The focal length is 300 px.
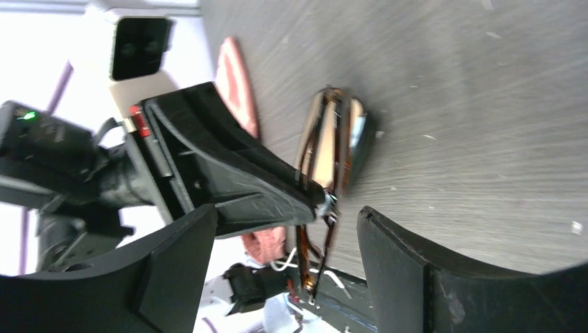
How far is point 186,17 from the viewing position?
0.894 meters

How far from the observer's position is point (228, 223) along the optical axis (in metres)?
0.205

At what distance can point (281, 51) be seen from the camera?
47.5 centimetres

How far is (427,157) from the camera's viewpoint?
282mm

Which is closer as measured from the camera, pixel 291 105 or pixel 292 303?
pixel 291 105

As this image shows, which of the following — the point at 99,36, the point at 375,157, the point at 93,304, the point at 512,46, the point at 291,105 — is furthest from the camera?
the point at 291,105

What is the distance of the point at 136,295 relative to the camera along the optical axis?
7.3 cm

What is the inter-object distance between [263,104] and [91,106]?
509mm

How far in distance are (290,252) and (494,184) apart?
0.477 meters

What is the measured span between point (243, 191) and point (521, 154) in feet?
0.651

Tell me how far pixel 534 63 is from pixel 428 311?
0.204 metres

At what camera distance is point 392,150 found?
12.53 inches

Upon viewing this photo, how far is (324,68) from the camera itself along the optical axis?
387 millimetres

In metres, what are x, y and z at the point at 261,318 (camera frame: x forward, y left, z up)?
(0.911, 0.090, -0.453)

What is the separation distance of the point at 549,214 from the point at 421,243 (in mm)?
182

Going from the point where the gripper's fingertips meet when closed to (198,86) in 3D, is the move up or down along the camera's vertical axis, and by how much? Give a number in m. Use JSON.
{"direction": "up", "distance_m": 0.075}

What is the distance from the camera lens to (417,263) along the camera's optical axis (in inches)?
3.07

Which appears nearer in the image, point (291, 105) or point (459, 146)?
point (459, 146)

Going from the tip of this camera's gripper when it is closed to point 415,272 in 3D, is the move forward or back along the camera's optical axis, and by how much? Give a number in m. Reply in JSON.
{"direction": "back", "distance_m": 0.070}

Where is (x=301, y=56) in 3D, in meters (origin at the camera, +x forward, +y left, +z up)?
(0.428, -0.016, 0.162)

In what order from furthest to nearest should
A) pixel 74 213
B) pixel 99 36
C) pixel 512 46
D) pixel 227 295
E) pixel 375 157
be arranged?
pixel 227 295, pixel 375 157, pixel 74 213, pixel 512 46, pixel 99 36

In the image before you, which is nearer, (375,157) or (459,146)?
(459,146)

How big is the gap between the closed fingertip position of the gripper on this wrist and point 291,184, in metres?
0.038

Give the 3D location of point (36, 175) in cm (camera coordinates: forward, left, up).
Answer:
(19.8, 17.0, -0.3)

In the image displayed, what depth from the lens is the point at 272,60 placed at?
506mm

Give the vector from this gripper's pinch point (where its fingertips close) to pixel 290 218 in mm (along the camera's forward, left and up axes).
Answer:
(37, -3, -12)

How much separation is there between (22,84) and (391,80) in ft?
2.821
